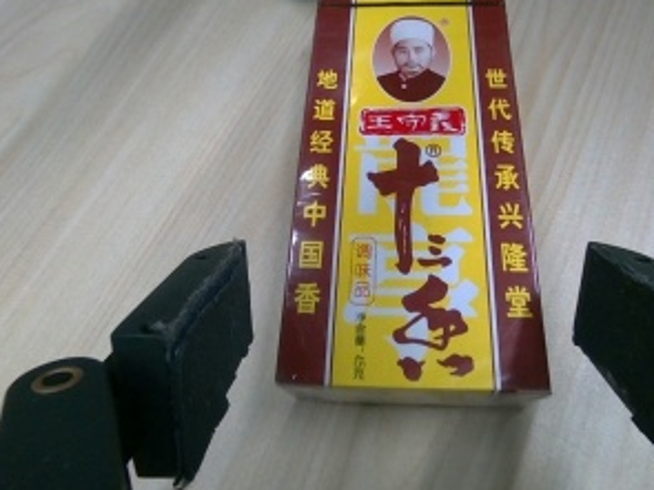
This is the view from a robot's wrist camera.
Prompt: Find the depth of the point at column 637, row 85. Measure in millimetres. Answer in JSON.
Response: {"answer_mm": 152}

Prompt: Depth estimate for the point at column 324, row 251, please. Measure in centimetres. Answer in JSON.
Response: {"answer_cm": 11.5}

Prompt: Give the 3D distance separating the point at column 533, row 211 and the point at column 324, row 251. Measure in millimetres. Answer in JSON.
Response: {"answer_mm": 67}

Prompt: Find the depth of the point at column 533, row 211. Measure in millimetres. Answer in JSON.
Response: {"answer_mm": 139}

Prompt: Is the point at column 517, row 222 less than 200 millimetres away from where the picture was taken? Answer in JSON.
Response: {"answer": true}

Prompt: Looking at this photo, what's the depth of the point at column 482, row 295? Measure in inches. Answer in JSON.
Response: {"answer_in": 4.2}

